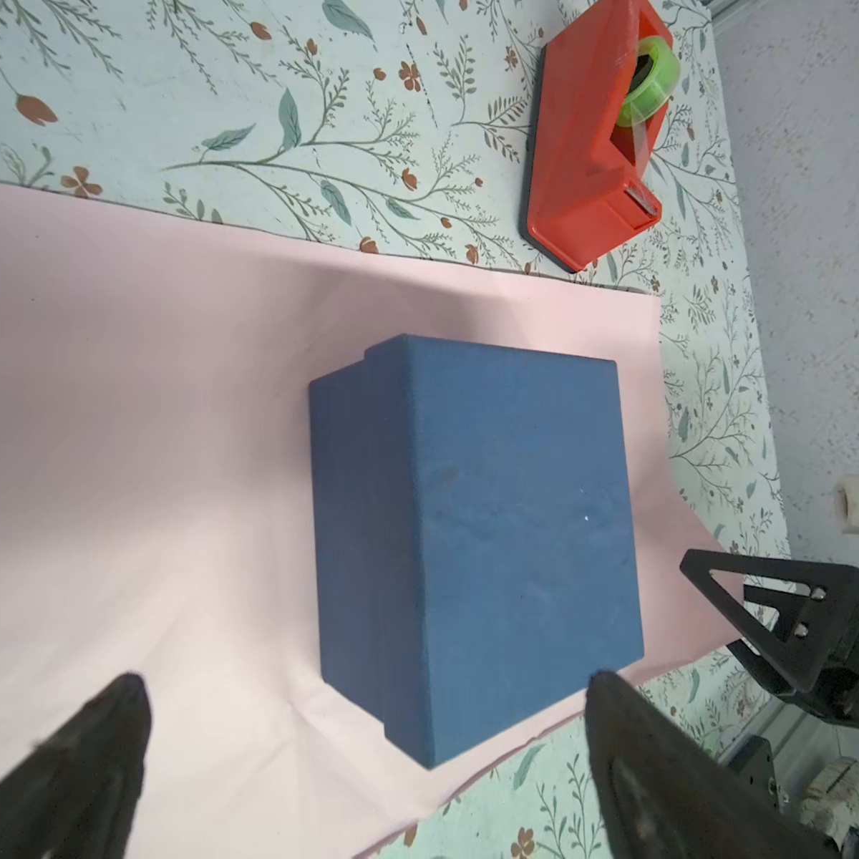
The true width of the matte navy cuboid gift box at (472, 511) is 5.7 inches.
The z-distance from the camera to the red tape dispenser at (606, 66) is 11.7 inches.
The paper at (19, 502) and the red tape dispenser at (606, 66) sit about 14.9 inches from each other.
